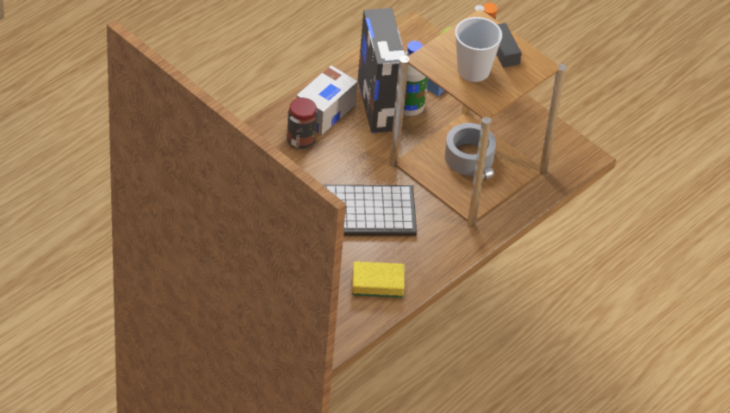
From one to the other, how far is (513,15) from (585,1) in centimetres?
21.2

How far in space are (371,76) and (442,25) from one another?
146.8cm

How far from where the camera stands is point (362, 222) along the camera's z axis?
15.713ft

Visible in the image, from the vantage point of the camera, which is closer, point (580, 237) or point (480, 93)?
point (480, 93)

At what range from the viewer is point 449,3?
6406 millimetres

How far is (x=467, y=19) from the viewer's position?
4.64 meters

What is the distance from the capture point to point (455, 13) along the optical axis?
6.38 metres

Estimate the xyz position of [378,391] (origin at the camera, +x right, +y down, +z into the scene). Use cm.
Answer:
(3.1, 43.0, 552.0)

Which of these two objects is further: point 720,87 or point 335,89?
point 720,87

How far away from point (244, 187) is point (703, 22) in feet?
7.83

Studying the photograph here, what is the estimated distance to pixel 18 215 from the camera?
581.0cm

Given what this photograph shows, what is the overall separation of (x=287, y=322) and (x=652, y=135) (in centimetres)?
187.8

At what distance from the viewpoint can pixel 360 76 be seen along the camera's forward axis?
16.544 ft

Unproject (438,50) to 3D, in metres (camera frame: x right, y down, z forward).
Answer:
(0.146, -0.310, 4.718)

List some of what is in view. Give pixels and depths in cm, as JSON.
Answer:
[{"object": "jar", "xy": [302, 123], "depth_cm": 487.2}, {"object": "cup", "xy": [476, 47], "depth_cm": 468.6}]

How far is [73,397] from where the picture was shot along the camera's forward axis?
5.45 meters

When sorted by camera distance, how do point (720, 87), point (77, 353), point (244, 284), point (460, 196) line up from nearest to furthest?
1. point (244, 284)
2. point (460, 196)
3. point (77, 353)
4. point (720, 87)

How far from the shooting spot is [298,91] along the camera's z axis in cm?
504.6
